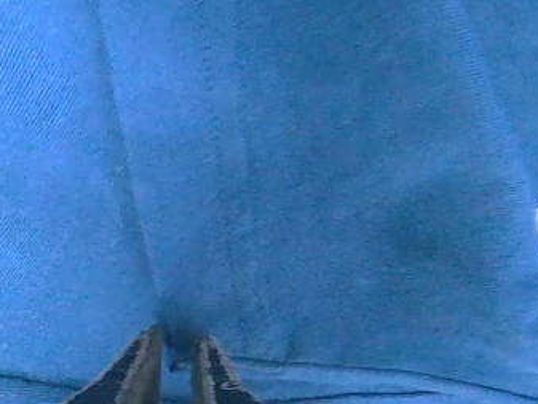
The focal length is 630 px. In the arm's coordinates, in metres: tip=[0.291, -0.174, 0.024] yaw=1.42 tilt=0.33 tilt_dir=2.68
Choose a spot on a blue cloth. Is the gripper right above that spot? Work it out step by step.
Blue cloth: at (272, 120)
Spot straight below the gripper: (173, 323)
Error right in the image: about 0.022 m
Error up in the image: about 0.052 m
Image right, in the arm's axes = (cos(yaw), sin(yaw)) = (cos(1.42), sin(1.42)) = (0.150, 0.989)
Image up, in the arm's axes = (-sin(yaw), cos(yaw)) = (-0.989, 0.150)
Move = error right * image right + error up * image up = 0.022 * (0.150, 0.989) + 0.052 * (-0.989, 0.150) = (-0.048, 0.030) m
New position = tip + move = (0.291, -0.174) + (-0.048, 0.030) = (0.243, -0.144) m
Length of the move = sqrt((-0.048)^2 + 0.030^2) = 0.057 m
Lined up (within 0.02 m)? 0.057 >= 0.02, so no
